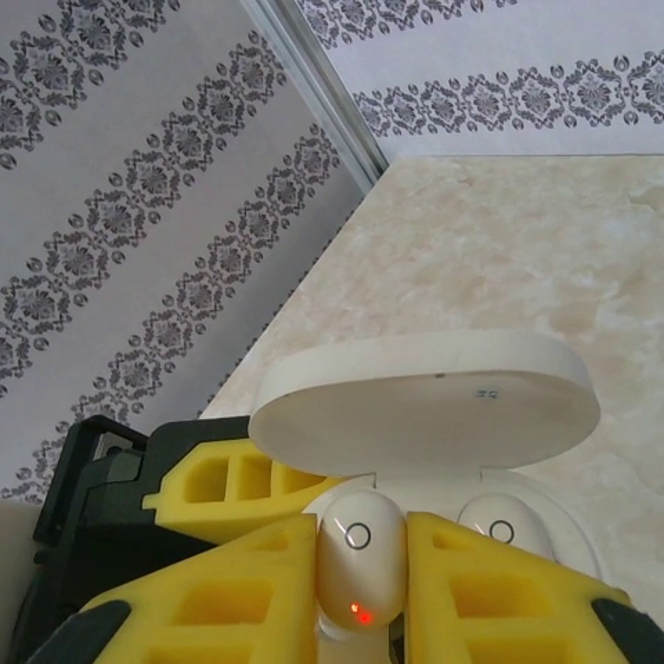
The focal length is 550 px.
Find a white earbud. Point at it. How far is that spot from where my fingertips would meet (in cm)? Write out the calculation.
Where the fingertips would meet: pixel (359, 543), depth ≈ 9.3 cm
White earbud: pixel (501, 518), depth ≈ 9.2 cm
Ahead = object depth - fingertip depth = 9.2 - 9.3 = -0.1 cm
Right of the fingertips ≈ 2.4 cm
Down from the fingertips ≈ -0.5 cm
Distance = √(ahead² + right² + down²) = √((-0.1)² + 2.4² + (-0.5)²) = 2.5 cm
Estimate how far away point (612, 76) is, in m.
0.485
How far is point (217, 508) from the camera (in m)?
0.118
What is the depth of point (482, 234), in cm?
57.9
